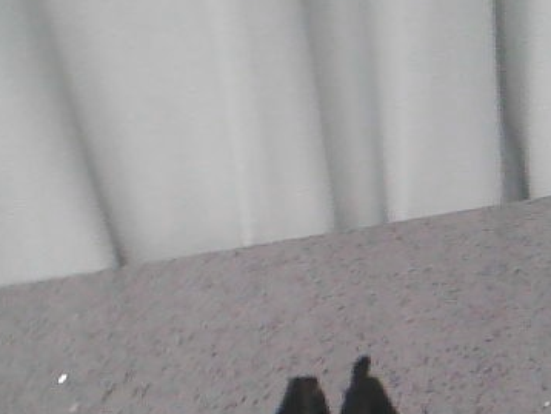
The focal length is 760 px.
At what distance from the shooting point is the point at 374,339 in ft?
1.47

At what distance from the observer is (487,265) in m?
0.50

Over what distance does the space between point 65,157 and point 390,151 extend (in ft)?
0.72

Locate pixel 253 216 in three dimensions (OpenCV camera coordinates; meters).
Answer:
(-0.015, 0.006, 0.527)

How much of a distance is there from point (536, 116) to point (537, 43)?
5.5cm

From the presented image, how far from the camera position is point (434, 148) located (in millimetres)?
541

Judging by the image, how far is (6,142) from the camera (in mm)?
487

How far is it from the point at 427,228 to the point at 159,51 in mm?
223

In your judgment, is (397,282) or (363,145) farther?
(363,145)

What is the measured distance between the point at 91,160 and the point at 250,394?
0.20 metres

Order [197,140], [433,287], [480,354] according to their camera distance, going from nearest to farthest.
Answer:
[480,354] → [433,287] → [197,140]

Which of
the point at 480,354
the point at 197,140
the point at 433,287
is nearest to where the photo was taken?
the point at 480,354

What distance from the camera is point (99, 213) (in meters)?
0.53

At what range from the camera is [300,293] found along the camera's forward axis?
0.49 metres

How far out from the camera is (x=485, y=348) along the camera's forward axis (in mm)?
431

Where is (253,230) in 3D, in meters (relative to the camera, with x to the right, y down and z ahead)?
(-0.016, 0.016, 0.535)

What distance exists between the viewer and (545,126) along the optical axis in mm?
542

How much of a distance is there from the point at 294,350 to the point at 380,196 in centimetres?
16.6

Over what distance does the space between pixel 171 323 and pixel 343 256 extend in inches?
5.00

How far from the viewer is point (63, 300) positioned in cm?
51.3

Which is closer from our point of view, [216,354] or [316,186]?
[216,354]

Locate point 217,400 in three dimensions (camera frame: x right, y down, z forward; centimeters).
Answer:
(-3.1, 10.6, 41.8)
